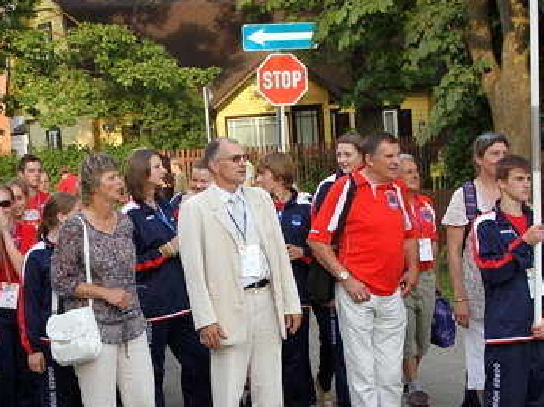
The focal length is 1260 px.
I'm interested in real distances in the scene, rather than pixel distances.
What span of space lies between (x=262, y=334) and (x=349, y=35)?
8.71 m

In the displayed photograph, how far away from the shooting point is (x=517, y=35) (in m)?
15.7

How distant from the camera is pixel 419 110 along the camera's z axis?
115 ft

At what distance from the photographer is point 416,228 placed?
8476 millimetres

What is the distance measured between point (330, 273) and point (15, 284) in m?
2.34

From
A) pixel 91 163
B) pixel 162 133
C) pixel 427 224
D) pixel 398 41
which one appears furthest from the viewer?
pixel 162 133

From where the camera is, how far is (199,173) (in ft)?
29.1

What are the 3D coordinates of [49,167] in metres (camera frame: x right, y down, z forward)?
(-5.37, -0.88, 30.47)

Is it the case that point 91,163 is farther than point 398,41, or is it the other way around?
point 398,41

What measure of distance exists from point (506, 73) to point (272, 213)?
29.4 feet

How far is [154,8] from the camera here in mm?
39824

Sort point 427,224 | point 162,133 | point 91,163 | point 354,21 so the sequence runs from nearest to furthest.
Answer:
point 91,163 → point 427,224 → point 354,21 → point 162,133

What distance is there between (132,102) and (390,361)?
2432 centimetres

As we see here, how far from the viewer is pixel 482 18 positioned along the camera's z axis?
16.2m

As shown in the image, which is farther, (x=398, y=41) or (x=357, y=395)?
(x=398, y=41)

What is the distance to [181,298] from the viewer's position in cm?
830

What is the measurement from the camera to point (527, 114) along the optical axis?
15979 millimetres

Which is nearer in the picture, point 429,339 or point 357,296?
point 357,296

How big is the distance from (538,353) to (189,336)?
2.39 meters

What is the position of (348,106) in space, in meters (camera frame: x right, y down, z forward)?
(1.40, -1.78, 23.11)

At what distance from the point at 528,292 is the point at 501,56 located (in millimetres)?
9534

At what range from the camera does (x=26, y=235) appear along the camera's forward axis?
9265 mm

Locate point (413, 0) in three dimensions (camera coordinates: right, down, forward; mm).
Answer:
(1940, -2790, 17198)
